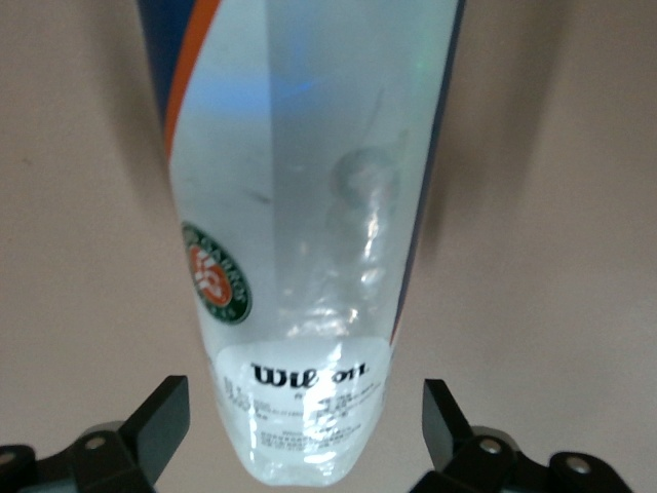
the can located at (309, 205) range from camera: 8.3 centimetres
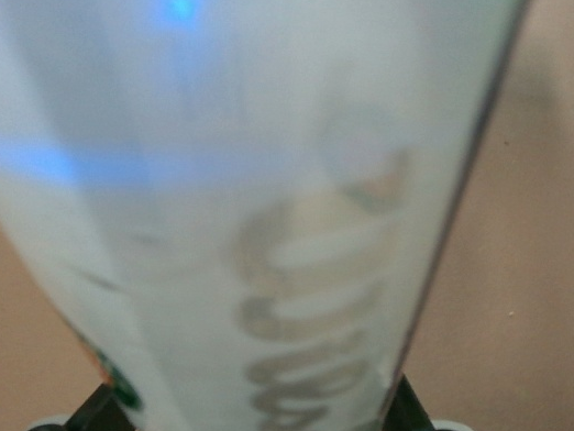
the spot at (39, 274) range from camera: 19.7 centimetres
